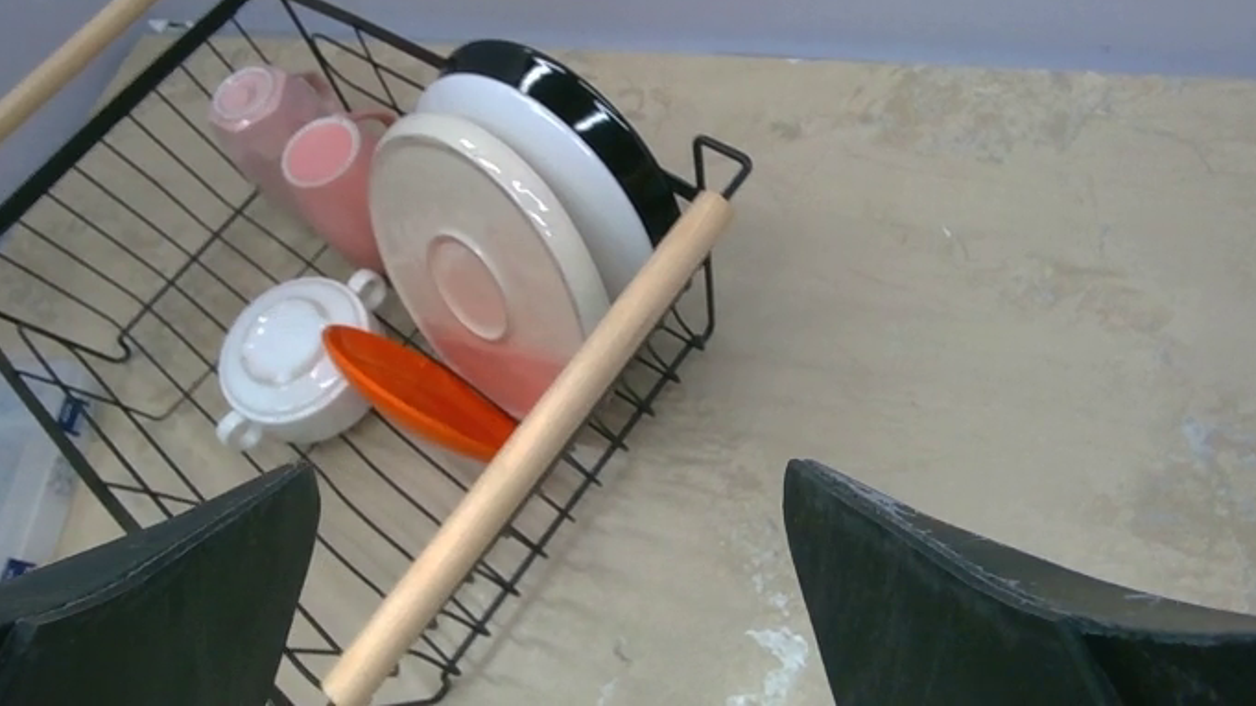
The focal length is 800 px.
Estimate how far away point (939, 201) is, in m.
0.535
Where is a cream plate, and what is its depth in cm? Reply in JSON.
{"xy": [495, 281], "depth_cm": 45.2}
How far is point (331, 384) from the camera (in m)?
0.510
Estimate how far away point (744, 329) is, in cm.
52.8
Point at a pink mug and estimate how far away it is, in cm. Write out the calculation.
Position in the image: (327, 153)
Edges: (329, 244), (339, 115)
Span in the image = √((339 - 329)² + (244 - 115)²) = 129 px
Actual span ≈ 8.9 cm
Depth = focal length × actual span / span in the image = 800 × 8.9 / 129 = 55.2 cm
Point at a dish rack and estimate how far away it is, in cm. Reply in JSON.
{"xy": [100, 281], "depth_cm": 70.5}
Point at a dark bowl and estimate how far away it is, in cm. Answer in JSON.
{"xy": [495, 59], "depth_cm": 43.0}
